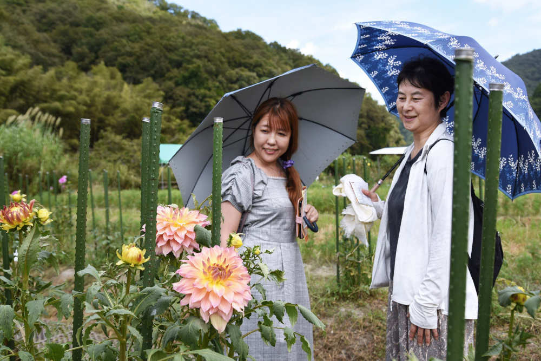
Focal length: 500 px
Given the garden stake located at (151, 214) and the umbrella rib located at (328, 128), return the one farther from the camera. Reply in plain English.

The umbrella rib lies farther out.

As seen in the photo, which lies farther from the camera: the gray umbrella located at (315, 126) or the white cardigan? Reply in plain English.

Probably the gray umbrella.

